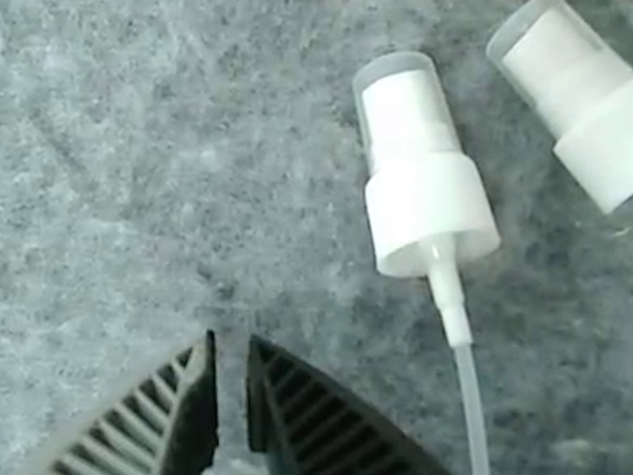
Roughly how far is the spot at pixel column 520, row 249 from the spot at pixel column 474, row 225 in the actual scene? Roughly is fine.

Between the spot at pixel column 520, row 249 and the spot at pixel column 474, row 225, the distance is 22 millimetres.

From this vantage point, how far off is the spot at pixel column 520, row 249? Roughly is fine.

Measured from the camera, the spot at pixel column 520, row 249 is 139 millimetres away.

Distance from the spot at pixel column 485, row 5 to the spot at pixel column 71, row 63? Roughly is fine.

A string stretched from the spot at pixel column 71, row 63 to the spot at pixel column 485, row 5 would measure 85 millimetres.

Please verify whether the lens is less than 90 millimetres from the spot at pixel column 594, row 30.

No.

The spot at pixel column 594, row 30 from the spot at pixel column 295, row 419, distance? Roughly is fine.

The straight-line distance between the spot at pixel column 594, row 30 and the spot at pixel column 295, row 419 is 95 millimetres.

